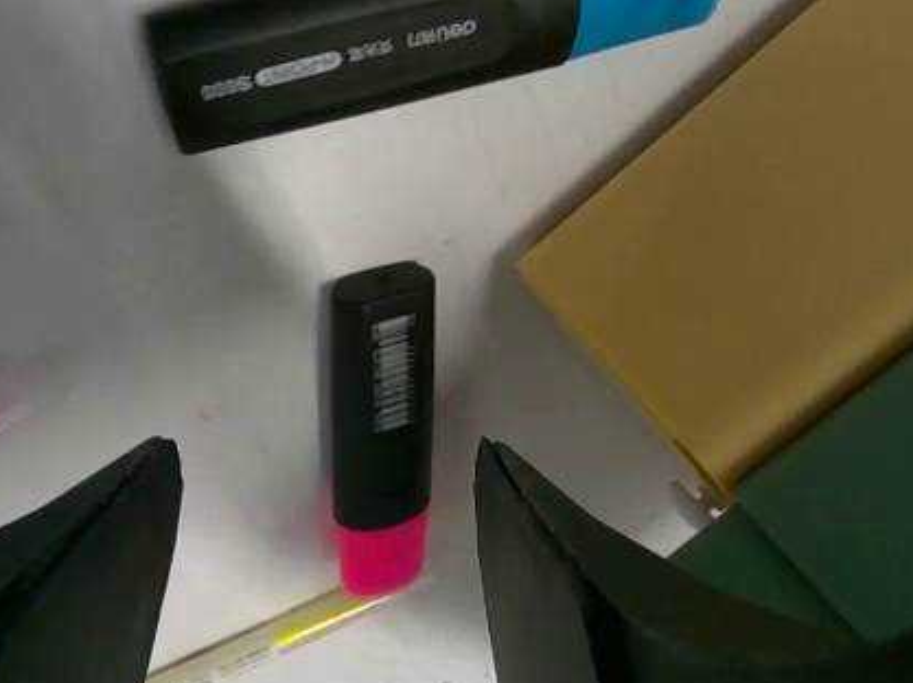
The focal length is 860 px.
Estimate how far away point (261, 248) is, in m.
0.174
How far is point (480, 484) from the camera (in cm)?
14.7
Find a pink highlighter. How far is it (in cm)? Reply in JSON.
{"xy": [384, 305], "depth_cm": 18.3}
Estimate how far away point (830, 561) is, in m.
0.135
